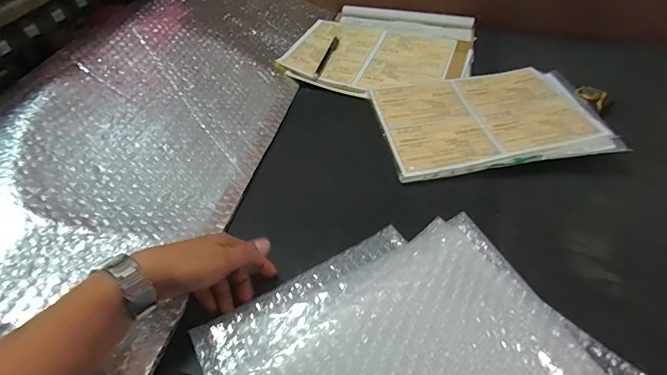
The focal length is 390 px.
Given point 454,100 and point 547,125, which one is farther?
point 454,100

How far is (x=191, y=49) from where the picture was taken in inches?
25.77

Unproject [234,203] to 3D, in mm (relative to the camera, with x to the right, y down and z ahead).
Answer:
(-129, 21, 511)

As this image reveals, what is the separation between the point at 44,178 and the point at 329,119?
381 millimetres

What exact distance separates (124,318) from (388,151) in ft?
1.256

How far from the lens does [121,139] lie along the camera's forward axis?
0.514 meters

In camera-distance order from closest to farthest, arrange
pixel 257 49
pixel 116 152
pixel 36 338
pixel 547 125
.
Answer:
pixel 36 338 → pixel 116 152 → pixel 547 125 → pixel 257 49

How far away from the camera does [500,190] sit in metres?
0.512

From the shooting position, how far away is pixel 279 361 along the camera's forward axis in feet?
0.995

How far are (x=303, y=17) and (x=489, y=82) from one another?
40.7cm

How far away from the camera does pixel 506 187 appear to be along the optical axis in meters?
0.514

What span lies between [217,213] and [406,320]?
0.913ft

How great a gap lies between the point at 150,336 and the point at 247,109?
361 millimetres

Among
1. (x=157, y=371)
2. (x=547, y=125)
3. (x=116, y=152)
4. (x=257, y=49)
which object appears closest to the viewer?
(x=157, y=371)

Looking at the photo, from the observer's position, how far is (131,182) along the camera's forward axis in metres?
0.481

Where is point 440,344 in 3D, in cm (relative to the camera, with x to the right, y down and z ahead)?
(8.5, 12.4, 30.9)

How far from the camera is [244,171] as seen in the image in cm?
54.6

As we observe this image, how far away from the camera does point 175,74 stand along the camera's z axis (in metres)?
0.616

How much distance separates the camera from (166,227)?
17.95 inches

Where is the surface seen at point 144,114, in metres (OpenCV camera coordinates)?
(-0.266, -0.102, 0.551)

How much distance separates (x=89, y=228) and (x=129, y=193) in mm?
64

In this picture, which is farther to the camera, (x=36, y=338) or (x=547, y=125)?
(x=547, y=125)
